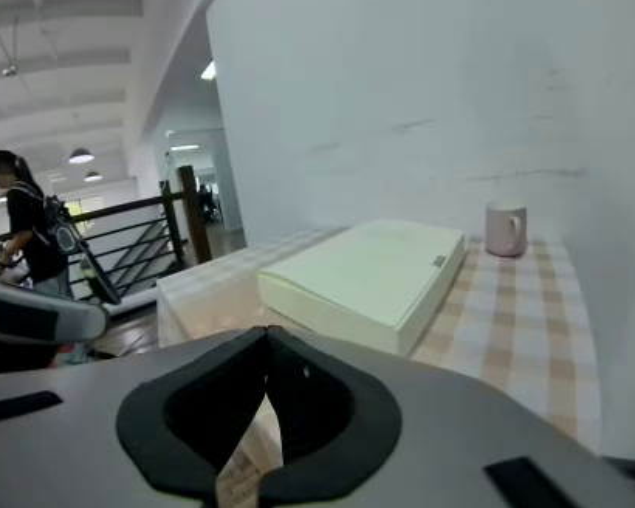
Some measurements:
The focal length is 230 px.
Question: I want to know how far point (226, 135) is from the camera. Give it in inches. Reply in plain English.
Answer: Roughly 45.5 inches from the viewpoint.

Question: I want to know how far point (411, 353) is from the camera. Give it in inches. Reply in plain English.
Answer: Roughly 10.4 inches from the viewpoint.

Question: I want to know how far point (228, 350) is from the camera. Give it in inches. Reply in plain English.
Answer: Roughly 3.1 inches from the viewpoint.

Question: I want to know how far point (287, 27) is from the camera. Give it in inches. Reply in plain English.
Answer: Roughly 25.1 inches from the viewpoint.

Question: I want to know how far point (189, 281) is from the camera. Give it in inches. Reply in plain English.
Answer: Roughly 20.8 inches from the viewpoint.

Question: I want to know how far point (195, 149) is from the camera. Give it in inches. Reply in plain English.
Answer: Roughly 160.9 inches from the viewpoint.

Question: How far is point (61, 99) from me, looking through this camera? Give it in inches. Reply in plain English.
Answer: 83.9 inches.

